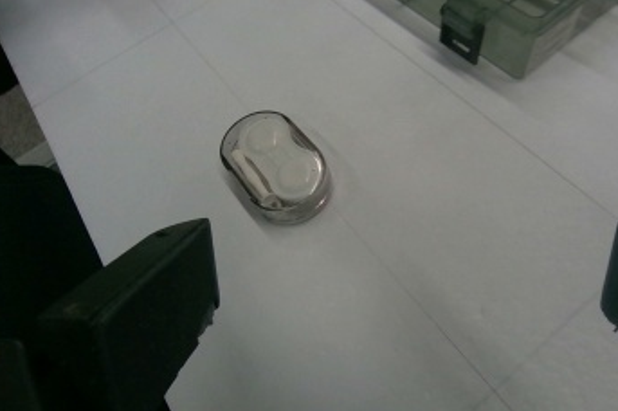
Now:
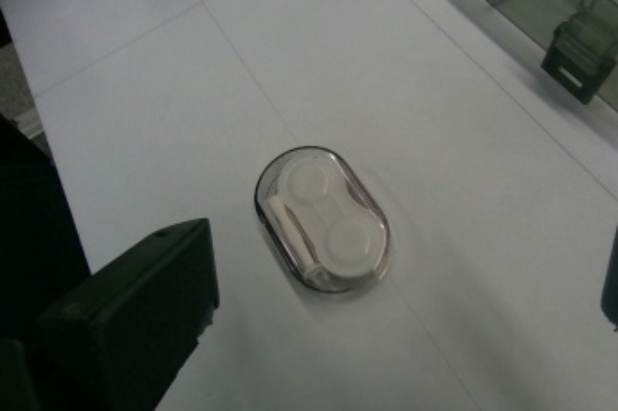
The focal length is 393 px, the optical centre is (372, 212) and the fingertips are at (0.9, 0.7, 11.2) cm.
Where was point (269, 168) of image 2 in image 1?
[230, 131]
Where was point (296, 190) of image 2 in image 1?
[253, 143]
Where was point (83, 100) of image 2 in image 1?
[76, 105]
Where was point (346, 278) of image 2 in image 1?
[294, 201]
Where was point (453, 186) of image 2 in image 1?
[377, 134]
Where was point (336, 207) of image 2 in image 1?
[284, 152]
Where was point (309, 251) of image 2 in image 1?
[264, 185]
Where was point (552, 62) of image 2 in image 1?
[447, 36]
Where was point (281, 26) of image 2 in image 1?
[237, 33]
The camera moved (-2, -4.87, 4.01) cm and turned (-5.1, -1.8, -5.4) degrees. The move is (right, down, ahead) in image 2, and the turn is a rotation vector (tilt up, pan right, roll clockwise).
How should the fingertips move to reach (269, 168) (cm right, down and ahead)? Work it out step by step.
Same point in image 1: (230, 131)
Lens distortion: small
Corrected for the turn = (230, 131) rotated by (5.1, 1.8, 5.4) degrees = (251, 82)
Disparity in y = 82 - 168 = -86 px
Pixels from centre = 82 - 212 = -130 px
Depth = (focal length * move down - pixels from centre * move ahead) / disparity = (393 * (-4.87) - (-130) * 4.01) / (-86) = (-1913.91 - (-521.3)) / (-86) = -1392.61 / (-86) = 16.2 cm
Right of the camera = (x - centre x) * depth / focal length = (269 - 372) * 16.2 / 393 = -4.2 cm
Down from the camera = (y - centre y) * depth / focal length = (168 - 212) * 16.2 / 393 = -1.8 cm
Offset = (right, down, depth) - fingertips = (-4.2, -1.8, 16.2) - (0.9, 0.7, 11.2) = (-5.1, -2.5, 5.0) cm
Between the fingers? no
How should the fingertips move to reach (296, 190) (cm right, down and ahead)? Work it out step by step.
Same point in image 1: (253, 143)
Lens distortion: small
Corrected for the turn = (253, 143) rotated by (5.1, 1.8, 5.4) degrees = (273, 97)
Disparity in y = 97 - 190 = -93 px
Pixels from centre = 97 - 212 = -115 px
Depth = (focal length * move down - pixels from centre * move ahead) / disparity = (393 * (-4.87) - (-115) * 4.01) / (-93) = (-1913.91 - (-461.15)) / (-93) = -1452.76 / (-93) = 15.6 cm
Right of the camera = (x - centre x) * depth / focal length = (296 - 372) * 15.6 / 393 = -3.0 cm
Down from the camera = (y - centre y) * depth / focal length = (190 - 212) * 15.6 / 393 = -0.9 cm
Offset = (right, down, depth) - fingertips = (-3.0, -0.9, 15.6) - (0.9, 0.7, 11.2) = (-3.9, -1.6, 4.4) cm
Between the fingers? no
